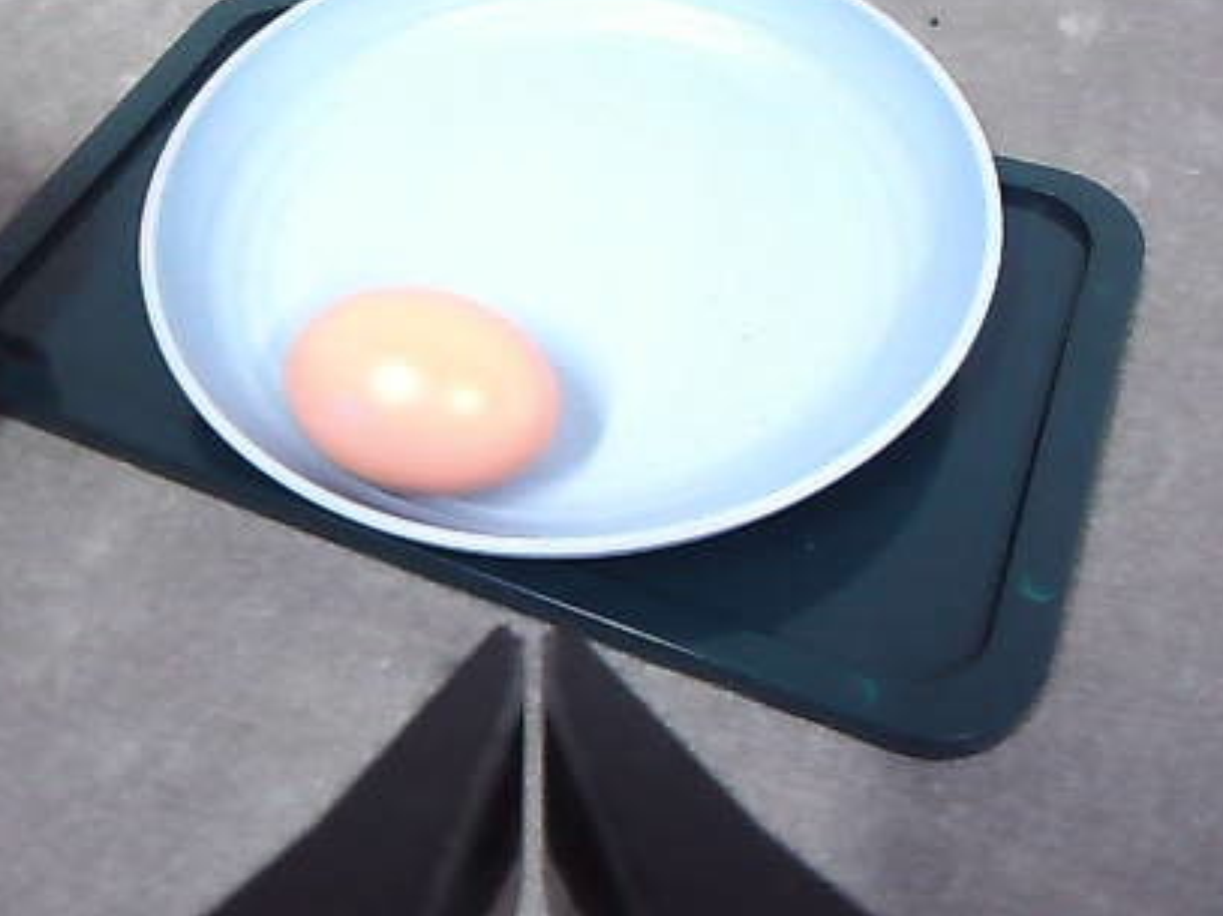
For the egg, the width is 2 inches.
The camera is separated from the black tray by 11 inches.
Out of the plate and the egg, the one further from the camera is the plate.
In the real scene, the egg at (419,388) and the black tray at (884,611) are separated by 4 inches, point to point.
